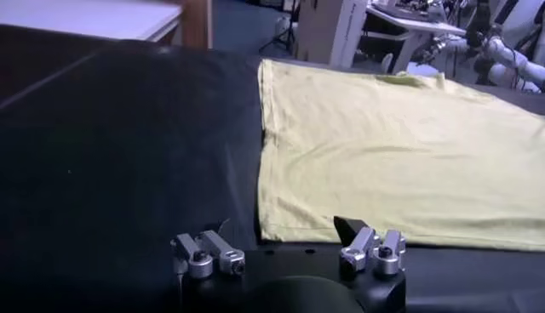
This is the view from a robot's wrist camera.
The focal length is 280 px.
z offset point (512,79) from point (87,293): 1519 millimeters.
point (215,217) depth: 266 millimeters.
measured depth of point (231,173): 319 millimeters.
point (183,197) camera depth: 281 millimeters.
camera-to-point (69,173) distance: 284 millimeters.
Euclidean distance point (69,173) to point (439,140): 502 millimeters.
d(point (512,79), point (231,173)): 2132 millimeters.
